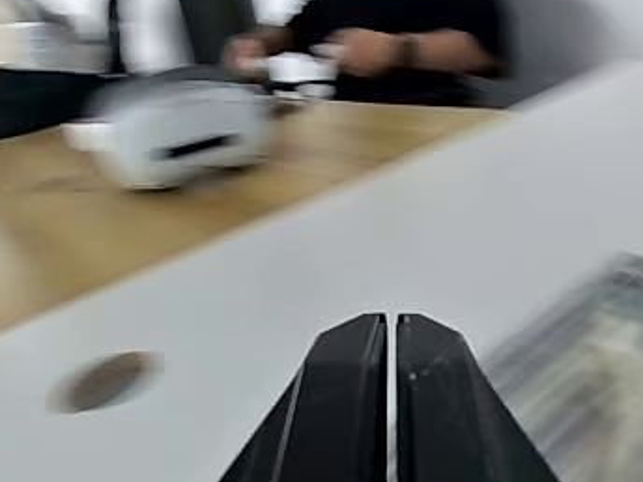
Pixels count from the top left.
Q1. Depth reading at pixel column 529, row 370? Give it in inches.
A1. 10.3 inches.

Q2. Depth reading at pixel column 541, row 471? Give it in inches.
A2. 2.2 inches.

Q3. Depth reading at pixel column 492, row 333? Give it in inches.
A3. 11.7 inches.

